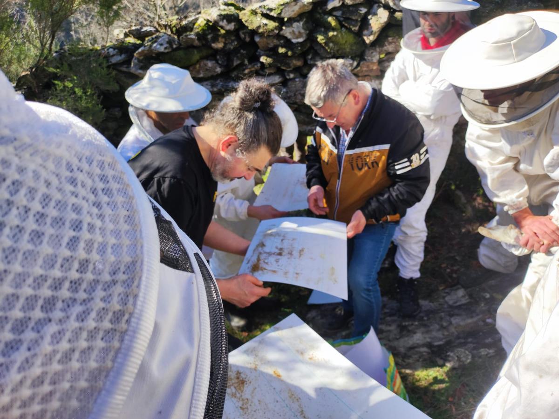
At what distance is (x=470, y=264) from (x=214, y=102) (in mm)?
3607

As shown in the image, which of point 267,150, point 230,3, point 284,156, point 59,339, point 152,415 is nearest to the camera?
point 59,339

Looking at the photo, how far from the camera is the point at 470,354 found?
3178mm

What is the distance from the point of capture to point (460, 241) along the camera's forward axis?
436 cm

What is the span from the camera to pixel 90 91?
4992 millimetres

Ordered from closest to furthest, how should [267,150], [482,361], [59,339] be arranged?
[59,339] < [267,150] < [482,361]

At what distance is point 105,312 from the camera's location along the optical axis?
2.08ft

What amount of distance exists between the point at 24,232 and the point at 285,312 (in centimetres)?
347

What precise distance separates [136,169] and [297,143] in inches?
140

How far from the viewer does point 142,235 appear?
712mm

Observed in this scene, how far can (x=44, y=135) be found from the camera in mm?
641

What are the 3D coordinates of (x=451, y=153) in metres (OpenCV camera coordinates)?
(1.97, -0.64, 4.61)

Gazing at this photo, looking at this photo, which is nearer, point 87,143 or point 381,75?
point 87,143

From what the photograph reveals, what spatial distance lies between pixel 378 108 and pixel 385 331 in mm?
1965

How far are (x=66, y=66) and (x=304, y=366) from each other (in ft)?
16.5

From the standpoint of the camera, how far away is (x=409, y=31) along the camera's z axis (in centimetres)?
381

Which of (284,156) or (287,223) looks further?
(284,156)

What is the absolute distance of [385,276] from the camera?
4.13 m

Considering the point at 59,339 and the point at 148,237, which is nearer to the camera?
the point at 59,339

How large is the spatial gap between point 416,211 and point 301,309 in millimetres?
1428

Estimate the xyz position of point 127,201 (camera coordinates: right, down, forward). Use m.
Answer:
(-0.27, -0.01, 0.72)

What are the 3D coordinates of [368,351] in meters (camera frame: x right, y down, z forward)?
(0.51, 0.82, 2.33)

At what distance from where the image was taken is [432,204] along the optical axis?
15.5ft
